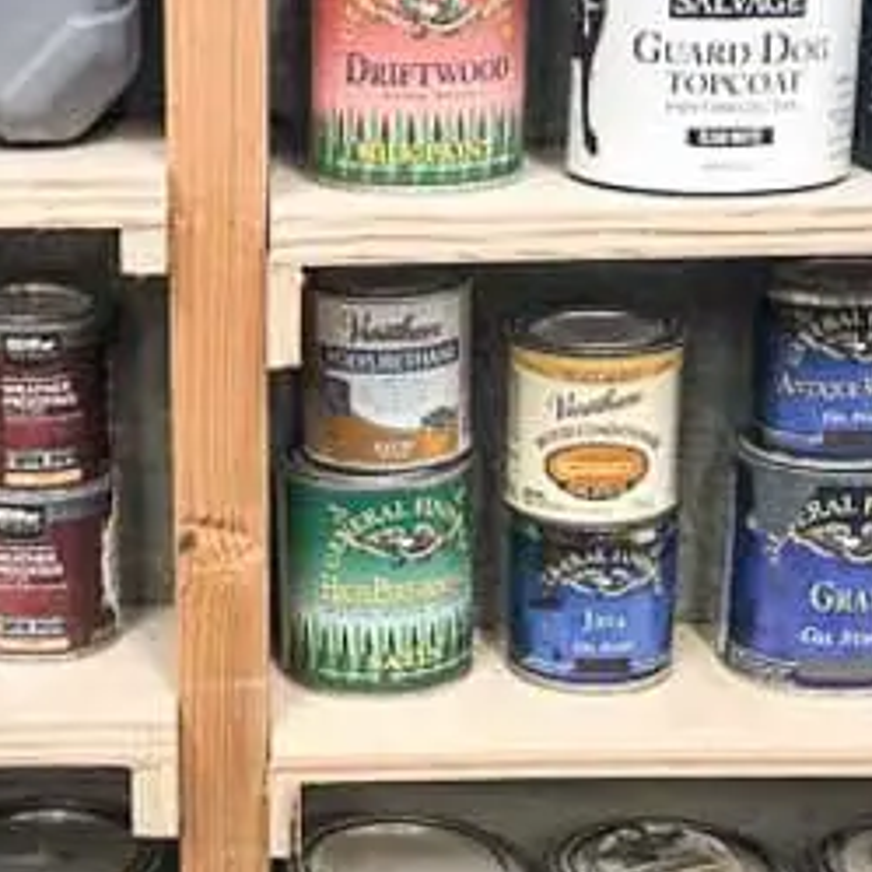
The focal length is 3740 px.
Distance of the blue paint can at [828, 565] from the lens in centimeters? No need to be exact. 143
